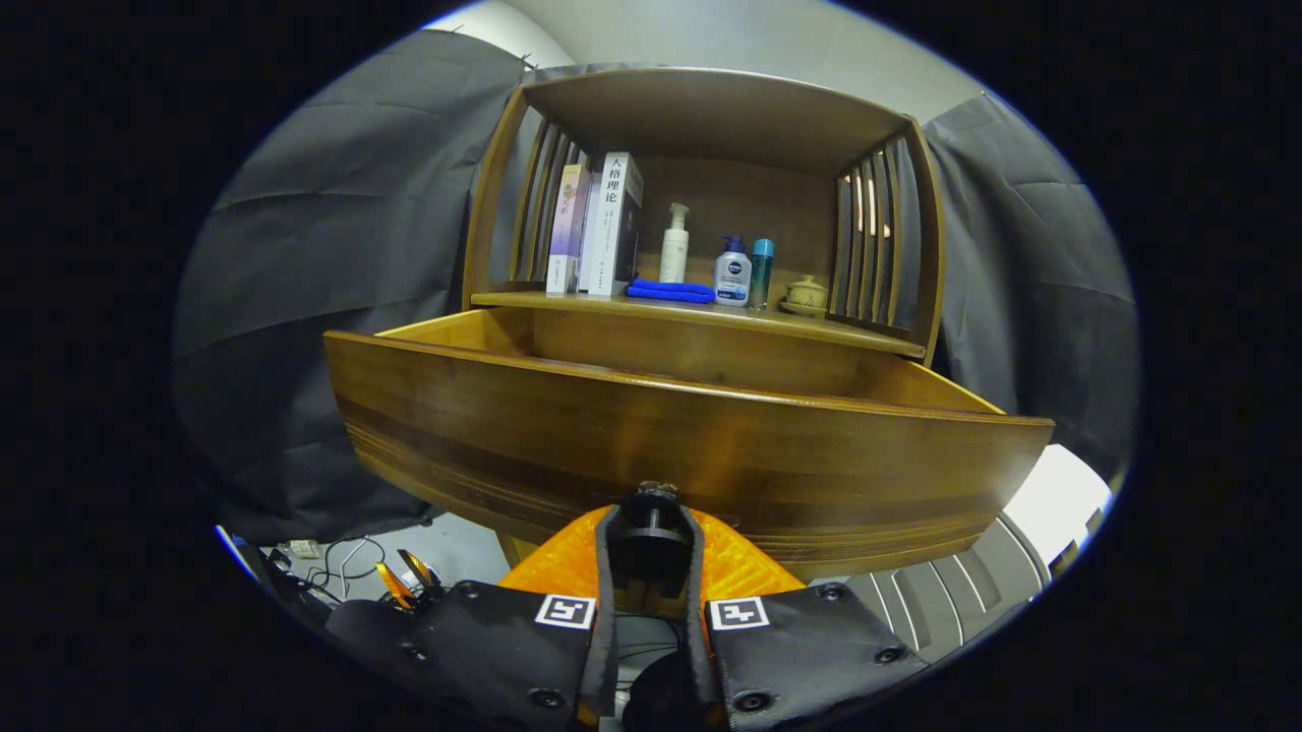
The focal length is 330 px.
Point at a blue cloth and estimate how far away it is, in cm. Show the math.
Pixel: (662, 291)
Opposite edges: (628, 287), (714, 294)
Size in pixels = sqrt((714 - 628)^2 + (294 - 287)^2) = 86 px
Physical size ≈ 10.2 cm
Depth = focal length * physical size / size in pixels = 330 * 10.2 / 86 = 39.1 cm
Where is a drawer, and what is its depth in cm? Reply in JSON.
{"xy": [522, 408], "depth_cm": 13.5}
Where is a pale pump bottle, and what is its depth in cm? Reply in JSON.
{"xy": [675, 235], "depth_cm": 39.8}
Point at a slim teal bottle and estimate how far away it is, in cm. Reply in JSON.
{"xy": [761, 291], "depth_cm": 41.1}
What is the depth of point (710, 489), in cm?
13.6
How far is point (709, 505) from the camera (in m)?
0.138
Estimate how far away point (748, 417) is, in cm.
12.4
